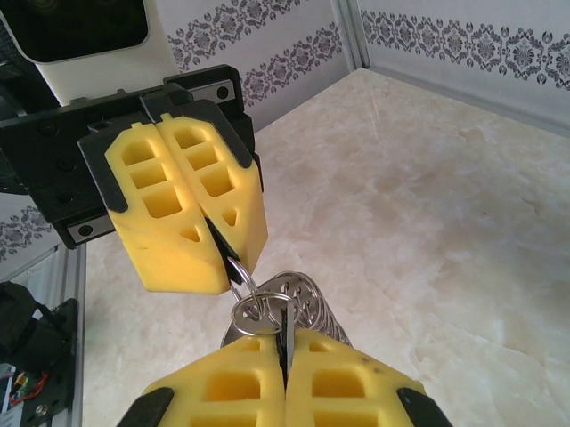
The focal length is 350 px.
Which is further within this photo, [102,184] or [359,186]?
[359,186]

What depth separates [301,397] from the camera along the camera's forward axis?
0.061 metres

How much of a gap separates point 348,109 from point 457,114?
20.4 cm

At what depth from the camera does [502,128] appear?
49.4 centimetres

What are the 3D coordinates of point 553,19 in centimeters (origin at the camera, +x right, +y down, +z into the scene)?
(32.2, -23.8, 41.7)

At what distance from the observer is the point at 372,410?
58 mm

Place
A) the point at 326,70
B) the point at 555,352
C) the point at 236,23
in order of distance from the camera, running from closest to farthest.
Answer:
the point at 555,352 < the point at 236,23 < the point at 326,70

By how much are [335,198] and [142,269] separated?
17.09 inches

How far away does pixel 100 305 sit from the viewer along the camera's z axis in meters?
0.565

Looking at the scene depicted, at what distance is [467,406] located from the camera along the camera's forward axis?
0.294 metres

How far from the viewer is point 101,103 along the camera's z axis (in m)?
0.135

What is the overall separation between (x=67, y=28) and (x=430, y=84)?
66.3 cm

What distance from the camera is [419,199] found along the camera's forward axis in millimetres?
465

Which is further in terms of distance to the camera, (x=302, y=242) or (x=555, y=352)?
(x=302, y=242)

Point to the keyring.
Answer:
(260, 313)

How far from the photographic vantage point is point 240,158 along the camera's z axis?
0.125 metres

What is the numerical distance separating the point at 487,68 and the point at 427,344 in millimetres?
442

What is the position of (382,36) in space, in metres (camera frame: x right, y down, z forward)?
(0.201, -0.372, 0.717)
